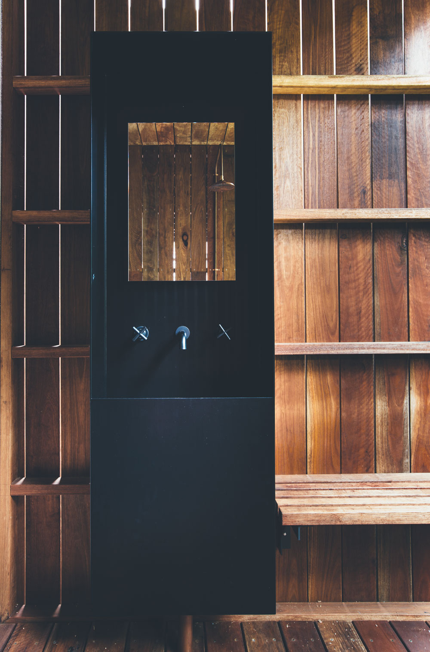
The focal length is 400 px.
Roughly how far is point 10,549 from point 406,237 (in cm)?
217

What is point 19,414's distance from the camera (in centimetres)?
173

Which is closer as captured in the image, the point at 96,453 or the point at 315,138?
the point at 96,453

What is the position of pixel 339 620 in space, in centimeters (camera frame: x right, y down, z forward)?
(52, 124, 167)

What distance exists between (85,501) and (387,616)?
1.38 meters

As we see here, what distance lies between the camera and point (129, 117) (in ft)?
4.59

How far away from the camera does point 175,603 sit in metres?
1.29

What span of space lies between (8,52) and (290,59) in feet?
3.95

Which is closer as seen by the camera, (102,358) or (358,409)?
(102,358)

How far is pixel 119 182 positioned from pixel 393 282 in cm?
125

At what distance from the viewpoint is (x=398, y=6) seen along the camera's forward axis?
5.87ft

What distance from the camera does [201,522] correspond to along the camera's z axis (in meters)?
1.29

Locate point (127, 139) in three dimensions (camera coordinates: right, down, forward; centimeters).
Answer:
(-31, -65, 139)

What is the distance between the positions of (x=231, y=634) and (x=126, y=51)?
2209mm

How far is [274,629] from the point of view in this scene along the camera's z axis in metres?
1.61

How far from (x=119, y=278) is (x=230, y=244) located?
40 cm

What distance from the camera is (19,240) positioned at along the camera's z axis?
5.73 feet

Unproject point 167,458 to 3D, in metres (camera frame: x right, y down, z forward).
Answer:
(-0.16, 0.43, 1.29)

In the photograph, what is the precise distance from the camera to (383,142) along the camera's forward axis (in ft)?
5.88

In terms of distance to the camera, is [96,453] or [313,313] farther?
[313,313]

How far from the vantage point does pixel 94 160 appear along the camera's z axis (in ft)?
4.41
